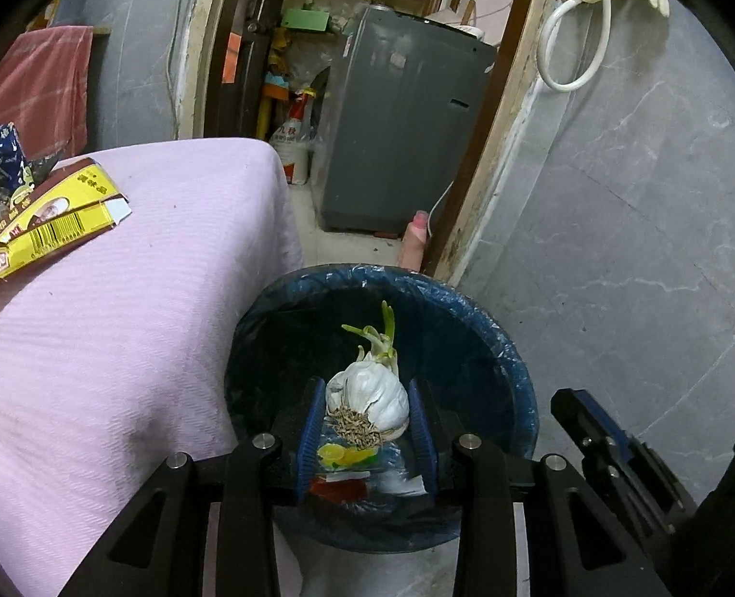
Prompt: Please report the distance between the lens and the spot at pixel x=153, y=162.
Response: roughly 0.188 meters

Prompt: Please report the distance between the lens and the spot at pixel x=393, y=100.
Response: roughly 0.796 meters

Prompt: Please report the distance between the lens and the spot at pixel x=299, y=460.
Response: roughly 0.071 meters

